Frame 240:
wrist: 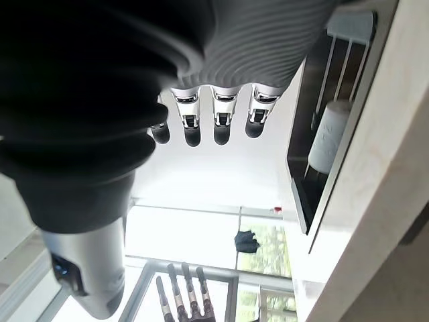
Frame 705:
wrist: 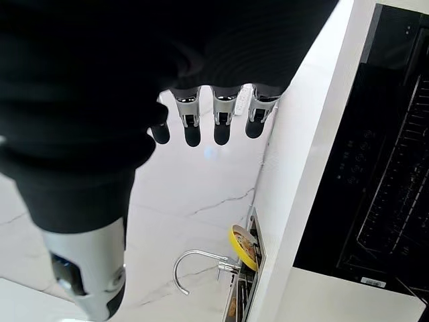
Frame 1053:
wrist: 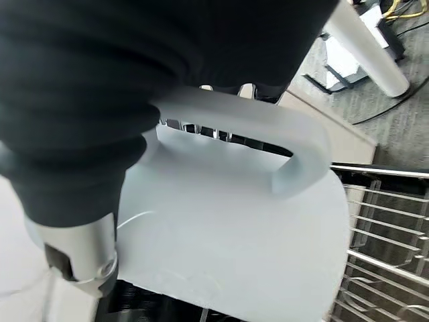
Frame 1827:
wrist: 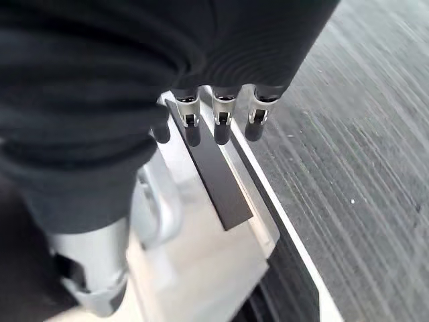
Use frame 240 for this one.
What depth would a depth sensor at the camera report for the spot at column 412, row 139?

About 18.3 cm from the camera.

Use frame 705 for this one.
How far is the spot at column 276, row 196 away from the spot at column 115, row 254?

roughly 53.3 cm

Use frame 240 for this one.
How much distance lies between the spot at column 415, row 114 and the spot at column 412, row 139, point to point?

Around 2.4 cm, point to point.

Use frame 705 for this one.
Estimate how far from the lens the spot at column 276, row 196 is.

Estimated at 56.1 cm.

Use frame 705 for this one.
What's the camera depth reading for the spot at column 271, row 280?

Roughly 48.2 cm from the viewpoint.

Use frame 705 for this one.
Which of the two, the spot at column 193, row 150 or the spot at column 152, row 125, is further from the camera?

Looks like the spot at column 193, row 150.

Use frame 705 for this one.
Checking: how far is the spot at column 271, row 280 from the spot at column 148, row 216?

About 77.5 cm apart.

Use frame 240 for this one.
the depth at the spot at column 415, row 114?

The depth is 17.1 cm.

